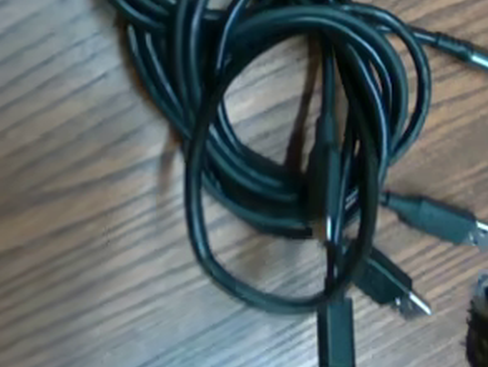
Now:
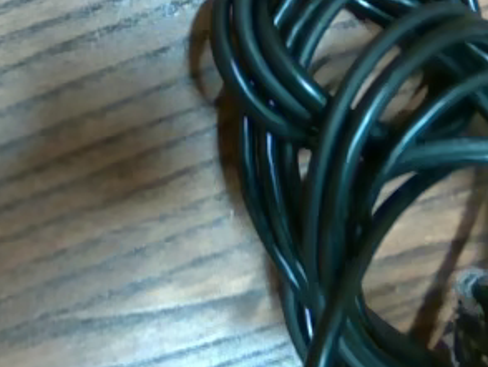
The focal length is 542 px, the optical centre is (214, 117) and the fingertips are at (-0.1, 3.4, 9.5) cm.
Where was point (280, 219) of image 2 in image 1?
[166, 89]
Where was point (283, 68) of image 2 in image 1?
out of view
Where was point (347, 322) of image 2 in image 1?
[212, 132]
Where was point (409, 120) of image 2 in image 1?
[233, 5]
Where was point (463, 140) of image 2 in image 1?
[269, 11]
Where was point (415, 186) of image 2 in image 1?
[253, 50]
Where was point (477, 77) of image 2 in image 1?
out of view
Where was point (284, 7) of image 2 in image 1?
out of view
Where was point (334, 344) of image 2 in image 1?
[203, 144]
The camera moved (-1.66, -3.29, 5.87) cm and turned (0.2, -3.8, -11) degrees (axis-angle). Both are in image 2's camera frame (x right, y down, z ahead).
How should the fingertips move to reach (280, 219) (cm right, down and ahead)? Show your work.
Same point in image 1: (166, 89)
Lens distortion: small
Corrected for the turn = (166, 89) rotated by (-0.2, 3.8, 11) degrees = (208, 86)
Disparity in y = 86 − 219 = -133 px
Pixels from centre = 86 − 117 = -31 px
Depth = (focal length × move down − pixels from centre × move ahead) ÷ disparity = (542 × (-3.29) − (-31) × 5.87) ÷ (-133) = (-1783.18 − (-181.97)) ÷ (-133) = -1601.21 ÷ (-133) = 12.0 cm
Right of the camera = (x − centre x) × depth ÷ focal length = (280 − 214) × 12.0 ÷ 542 = 1.5 cm
Down from the camera = (y − centre y) × depth ÷ focal length = (219 − 117) × 12.0 ÷ 542 = 2.3 cm
From the fingertips = (right, down, depth) − fingertips = (1.5, 2.3, 12.0) − (-0.1, 3.4, 9.5) = (1.6, -1.1, 2.5) cm
Is that point where the fingertips would close? no
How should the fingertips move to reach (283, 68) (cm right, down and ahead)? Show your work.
Same point in image 1: out of view, so can't triangulate
Depth ≈ 11.0 cm
Right of the camera = (x − centre x) × depth ÷ focal length = (283 − 214) × 11.0 ÷ 542 = 1.4 cm
Down from the camera = (y − centre y) × depth ÷ focal length = (68 − 117) × 11.0 ÷ 542 = -1.0 cm
From the fingertips = (right, down, depth) − fingertips = (1.4, -1.0, 11.0) − (-0.1, 3.4, 9.5) = (1.5, -4.4, 1.5) cm
Is that point where the fingertips would close? no
